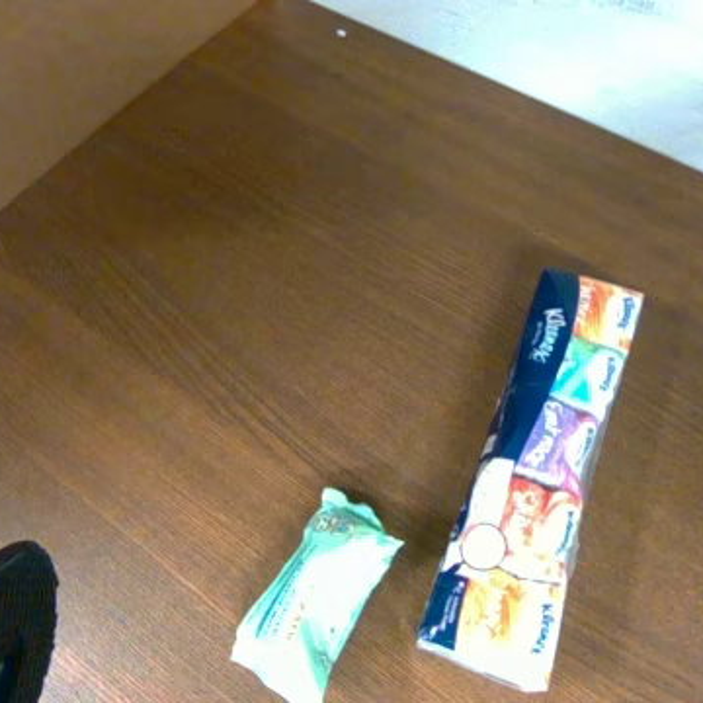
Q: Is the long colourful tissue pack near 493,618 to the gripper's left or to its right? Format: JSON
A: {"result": "right"}
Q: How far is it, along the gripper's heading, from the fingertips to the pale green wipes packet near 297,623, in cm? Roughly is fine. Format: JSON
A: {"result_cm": 19}
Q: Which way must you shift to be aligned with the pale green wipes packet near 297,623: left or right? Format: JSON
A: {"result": "left"}
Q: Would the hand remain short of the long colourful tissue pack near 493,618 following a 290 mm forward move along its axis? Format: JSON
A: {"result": false}
